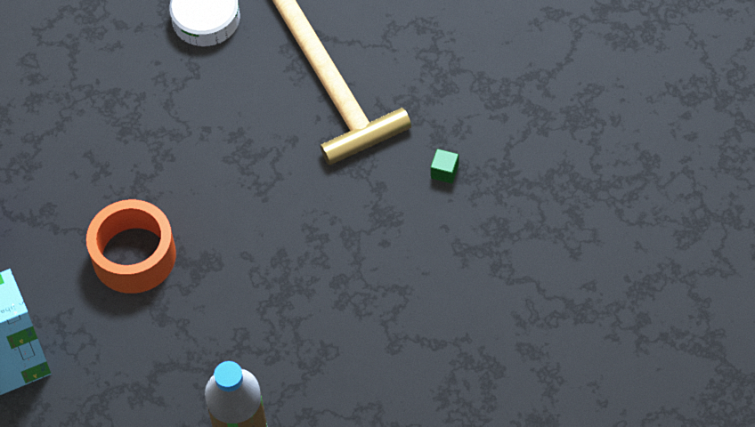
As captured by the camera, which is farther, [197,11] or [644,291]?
[197,11]

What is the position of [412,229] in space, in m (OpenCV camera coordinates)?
(0.042, 0.019, 2.738)

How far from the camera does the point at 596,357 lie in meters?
2.646

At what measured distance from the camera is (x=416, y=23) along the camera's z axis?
2882mm

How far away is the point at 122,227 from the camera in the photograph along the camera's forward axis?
274.7 cm

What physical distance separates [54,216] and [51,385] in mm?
223

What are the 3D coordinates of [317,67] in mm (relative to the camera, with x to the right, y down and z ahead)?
(-73, -179, 2831)

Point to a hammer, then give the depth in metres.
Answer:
[339,93], 2.806 metres

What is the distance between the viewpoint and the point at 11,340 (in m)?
2.562

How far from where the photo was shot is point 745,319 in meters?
2.662

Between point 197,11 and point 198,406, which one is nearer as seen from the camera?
point 198,406

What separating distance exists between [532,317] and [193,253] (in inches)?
16.04

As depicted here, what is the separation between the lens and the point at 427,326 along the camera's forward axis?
8.776 ft

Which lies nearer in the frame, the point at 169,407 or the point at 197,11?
the point at 169,407

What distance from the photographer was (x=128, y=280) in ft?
8.808

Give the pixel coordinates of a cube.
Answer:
(444, 165)

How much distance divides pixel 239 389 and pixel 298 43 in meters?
0.542

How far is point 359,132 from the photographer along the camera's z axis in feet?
9.110

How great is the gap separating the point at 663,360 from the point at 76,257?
70.0 centimetres
